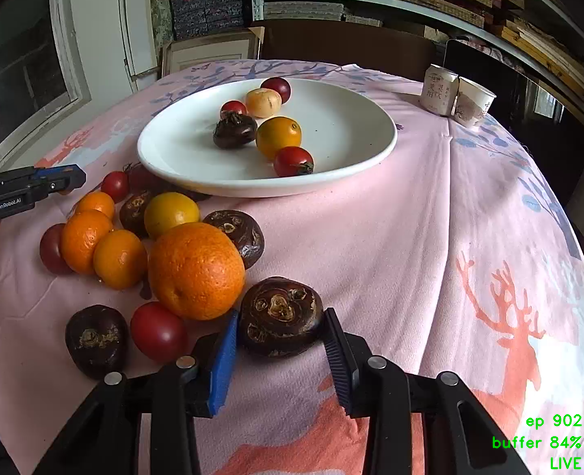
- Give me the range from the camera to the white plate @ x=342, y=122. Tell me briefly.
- About 0.265 m.
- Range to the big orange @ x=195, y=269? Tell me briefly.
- It's 0.098 m away.
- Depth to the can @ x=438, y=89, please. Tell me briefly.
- Roughly 0.325 m.
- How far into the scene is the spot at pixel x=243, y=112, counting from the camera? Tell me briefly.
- Approximately 0.245 m.
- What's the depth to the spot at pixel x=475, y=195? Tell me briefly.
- The spot at pixel x=475, y=195 sits about 0.200 m away.
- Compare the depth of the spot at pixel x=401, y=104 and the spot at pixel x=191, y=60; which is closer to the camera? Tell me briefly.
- I'd say the spot at pixel x=401, y=104.
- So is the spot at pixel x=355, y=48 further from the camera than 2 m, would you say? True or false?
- false
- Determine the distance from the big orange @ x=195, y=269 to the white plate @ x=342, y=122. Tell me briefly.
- I'd say 0.244 m.
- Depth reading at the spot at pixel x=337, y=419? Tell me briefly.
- It's roughly 0.090 m from the lens.
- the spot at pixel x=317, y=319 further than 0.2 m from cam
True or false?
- false
